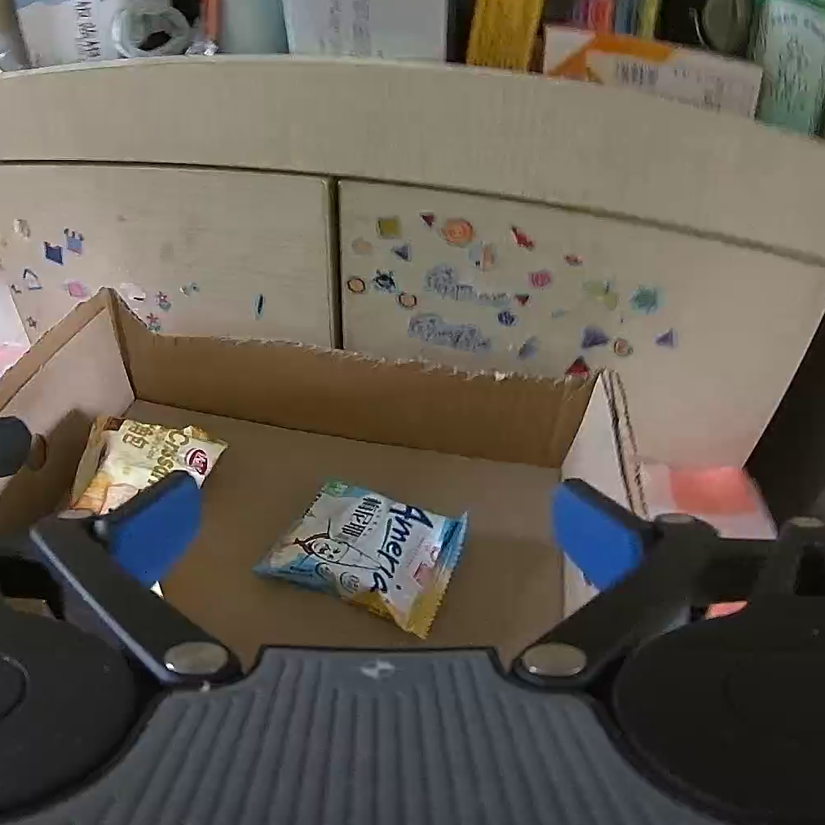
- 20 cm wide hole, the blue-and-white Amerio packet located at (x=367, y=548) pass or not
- Yep.
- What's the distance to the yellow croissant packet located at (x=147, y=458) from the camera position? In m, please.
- 0.265 m.
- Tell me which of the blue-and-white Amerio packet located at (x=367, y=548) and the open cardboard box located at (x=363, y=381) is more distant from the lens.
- The open cardboard box.
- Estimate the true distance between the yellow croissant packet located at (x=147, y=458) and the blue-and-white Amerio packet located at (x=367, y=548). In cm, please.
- 11.0 cm.
